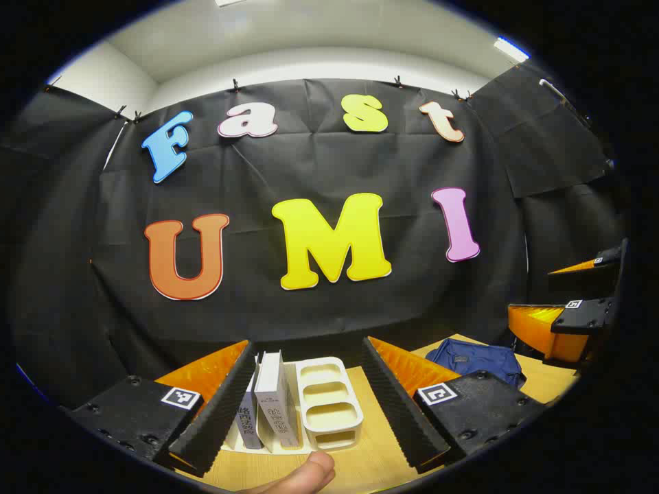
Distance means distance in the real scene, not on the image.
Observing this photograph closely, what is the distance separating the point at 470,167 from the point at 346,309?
777mm

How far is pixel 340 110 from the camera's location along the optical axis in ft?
2.049

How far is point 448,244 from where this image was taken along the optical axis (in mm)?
659

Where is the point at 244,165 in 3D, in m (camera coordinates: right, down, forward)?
(-0.252, -0.285, 0.581)

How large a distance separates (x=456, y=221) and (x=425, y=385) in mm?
733

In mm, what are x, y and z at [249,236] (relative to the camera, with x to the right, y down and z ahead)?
(-222, -34, 575)

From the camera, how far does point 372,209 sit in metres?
0.630

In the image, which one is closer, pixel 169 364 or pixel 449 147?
pixel 169 364

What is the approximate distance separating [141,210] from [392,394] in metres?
0.824

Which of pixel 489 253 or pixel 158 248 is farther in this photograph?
pixel 489 253

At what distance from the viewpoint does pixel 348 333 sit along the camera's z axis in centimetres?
59.3

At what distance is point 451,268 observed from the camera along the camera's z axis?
65.7 centimetres

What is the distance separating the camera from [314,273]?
1.961 ft

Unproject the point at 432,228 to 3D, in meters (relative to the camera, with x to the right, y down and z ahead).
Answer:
(0.337, -0.068, 0.655)

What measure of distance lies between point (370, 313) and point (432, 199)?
0.466m

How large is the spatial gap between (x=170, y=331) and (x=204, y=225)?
0.399 meters

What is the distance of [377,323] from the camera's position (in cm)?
61.0

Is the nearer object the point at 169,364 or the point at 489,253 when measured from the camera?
the point at 169,364

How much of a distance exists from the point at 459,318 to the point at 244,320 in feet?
2.418

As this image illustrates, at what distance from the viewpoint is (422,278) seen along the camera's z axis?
0.643m

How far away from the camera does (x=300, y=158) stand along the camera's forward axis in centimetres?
60.6
